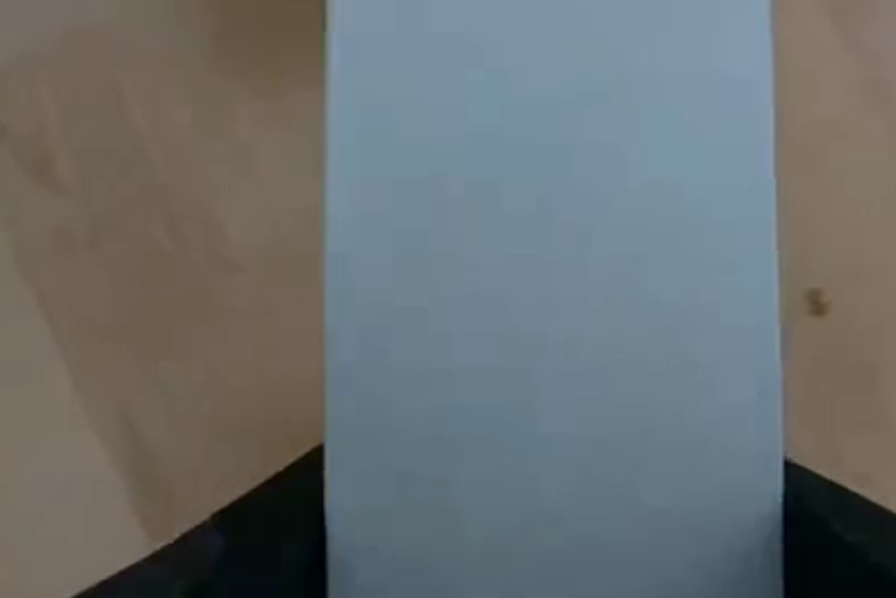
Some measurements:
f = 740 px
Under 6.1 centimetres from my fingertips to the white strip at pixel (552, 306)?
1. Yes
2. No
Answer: 1.
